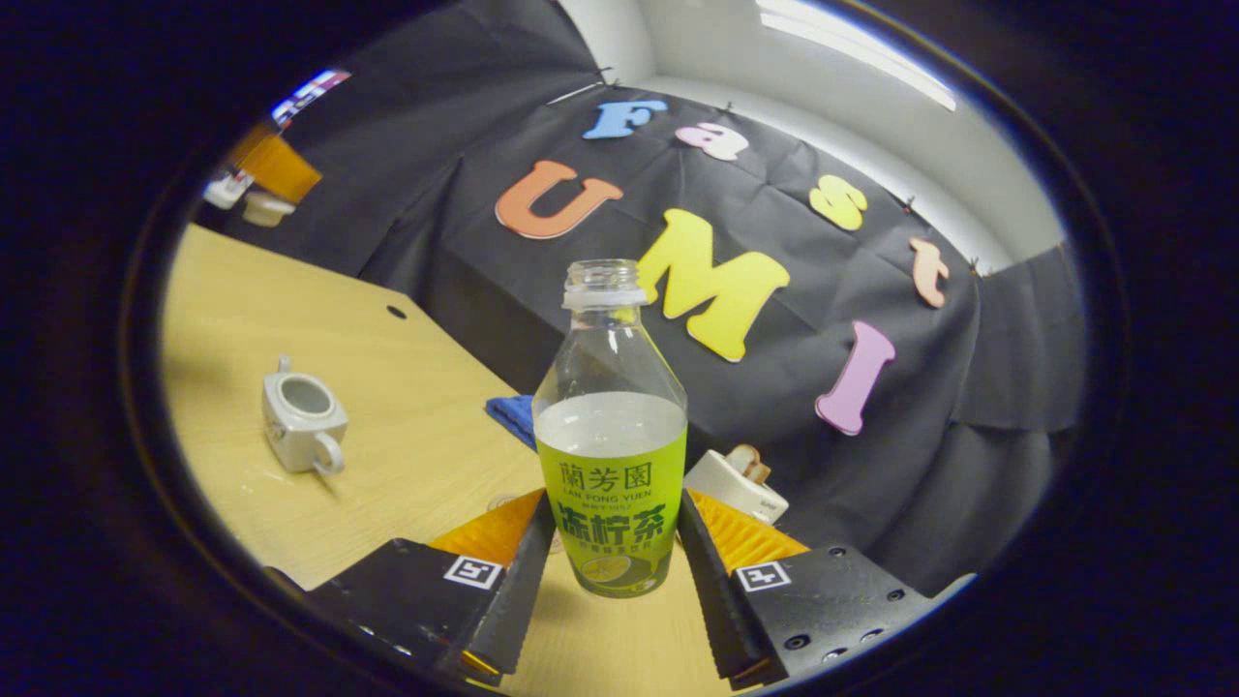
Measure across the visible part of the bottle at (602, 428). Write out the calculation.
Physical size ≈ 5.3 cm
Edge pixels: (534, 428), (685, 428)
Size in the image = 685 − 534 = 151 px
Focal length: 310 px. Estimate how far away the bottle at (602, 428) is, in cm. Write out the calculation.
Distance from the camera = focal length × physical size ÷ size in the image = 310 × 5.3 ÷ 151 = 10.9 cm
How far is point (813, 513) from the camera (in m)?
0.523
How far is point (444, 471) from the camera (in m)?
0.277
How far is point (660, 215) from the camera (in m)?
0.717
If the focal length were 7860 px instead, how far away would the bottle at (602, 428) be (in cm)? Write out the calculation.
Distance from the camera = focal length × physical size ÷ size in the image = 7860 × 5.3 ÷ 151 = 275.9 cm
